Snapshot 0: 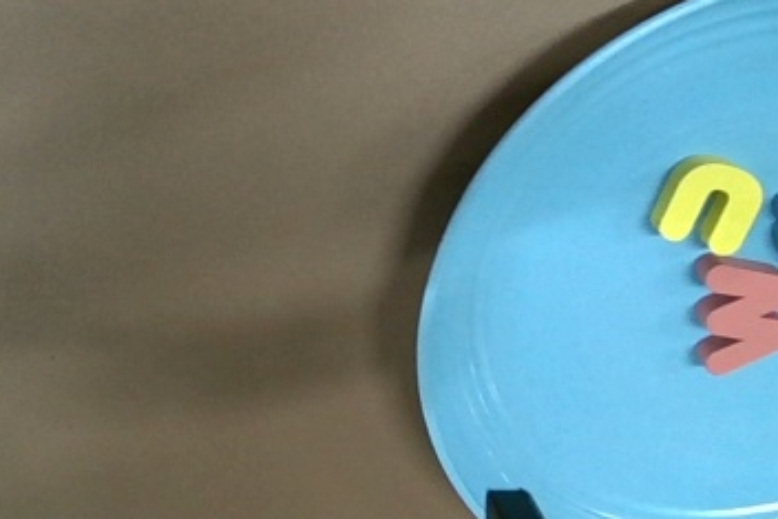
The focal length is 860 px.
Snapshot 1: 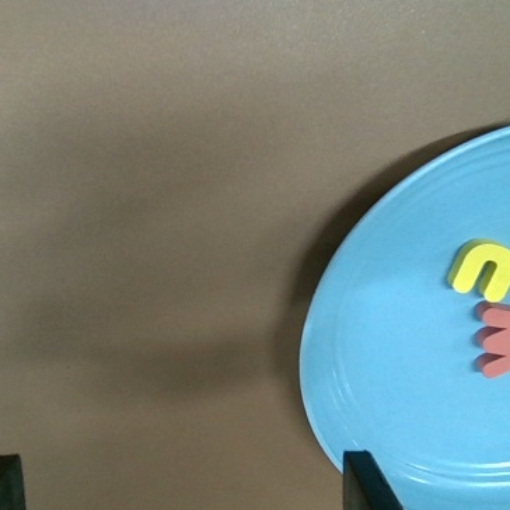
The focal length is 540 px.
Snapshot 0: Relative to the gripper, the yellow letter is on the right.
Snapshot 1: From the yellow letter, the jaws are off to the left as seen in the photo.
